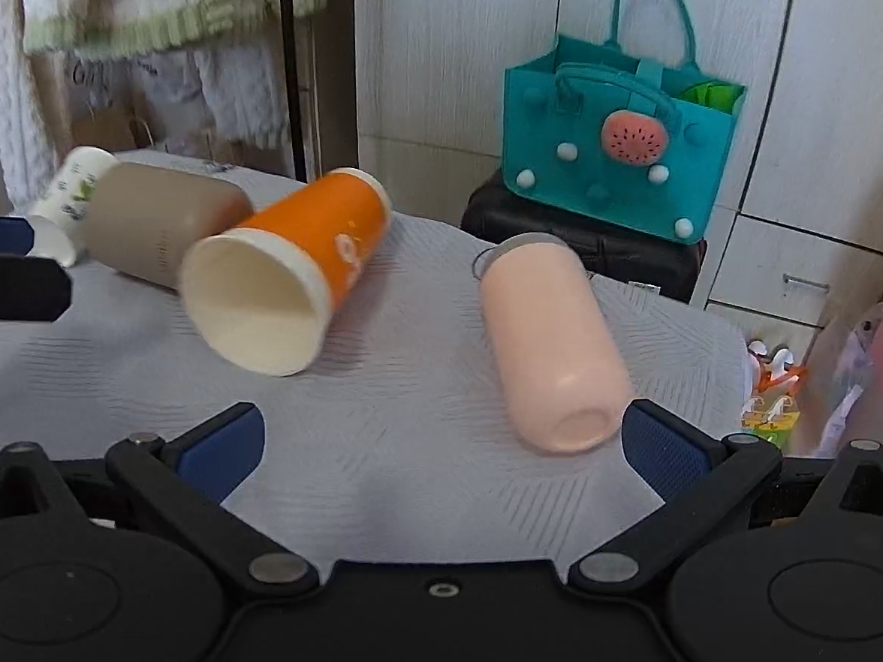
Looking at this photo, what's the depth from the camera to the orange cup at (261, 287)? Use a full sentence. The camera is separated from the orange cup at (261, 287) by 271mm.
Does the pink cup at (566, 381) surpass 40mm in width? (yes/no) Yes.
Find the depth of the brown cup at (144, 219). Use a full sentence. Measured from the camera, the brown cup at (144, 219) is 294mm away.
